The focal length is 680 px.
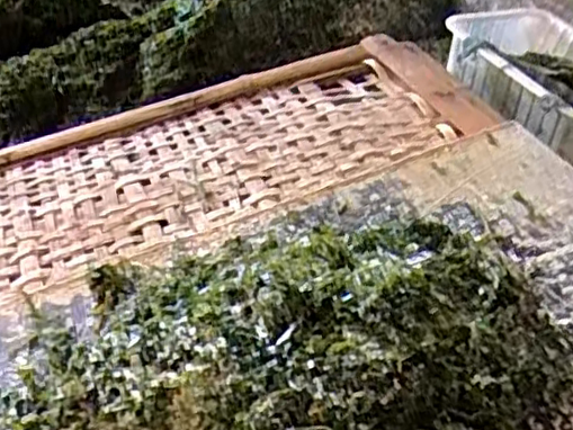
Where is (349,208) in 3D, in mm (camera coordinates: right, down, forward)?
(58, -6, 647)

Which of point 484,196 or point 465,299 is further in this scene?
point 484,196

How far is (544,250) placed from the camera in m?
0.595

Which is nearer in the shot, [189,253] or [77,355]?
[77,355]

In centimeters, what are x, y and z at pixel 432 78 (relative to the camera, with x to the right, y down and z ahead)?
(18.7, -17.7, 90.9)

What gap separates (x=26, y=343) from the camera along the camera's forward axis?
0.555 m

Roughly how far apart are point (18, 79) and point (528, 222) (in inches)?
30.34

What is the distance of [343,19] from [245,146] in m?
0.433

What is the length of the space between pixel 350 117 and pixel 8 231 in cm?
39.6

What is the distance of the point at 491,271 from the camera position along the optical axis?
56.3cm

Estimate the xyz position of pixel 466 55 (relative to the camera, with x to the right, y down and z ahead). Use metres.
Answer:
(0.223, -0.200, 0.883)

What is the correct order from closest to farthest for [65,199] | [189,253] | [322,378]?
[322,378]
[189,253]
[65,199]

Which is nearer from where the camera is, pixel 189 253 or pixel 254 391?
pixel 254 391

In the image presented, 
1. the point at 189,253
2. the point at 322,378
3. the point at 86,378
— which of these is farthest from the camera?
the point at 189,253

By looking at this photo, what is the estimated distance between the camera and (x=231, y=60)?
3.302ft

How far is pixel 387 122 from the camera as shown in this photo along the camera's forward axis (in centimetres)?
78.1

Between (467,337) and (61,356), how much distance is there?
0.310 m

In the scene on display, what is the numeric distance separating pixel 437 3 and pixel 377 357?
0.860m

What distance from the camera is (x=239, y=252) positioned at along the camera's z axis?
60.2 centimetres

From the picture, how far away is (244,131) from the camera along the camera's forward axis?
0.798 m

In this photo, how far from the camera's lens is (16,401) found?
0.506 metres

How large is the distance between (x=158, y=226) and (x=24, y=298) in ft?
0.496

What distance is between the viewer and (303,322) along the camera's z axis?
1.629 feet
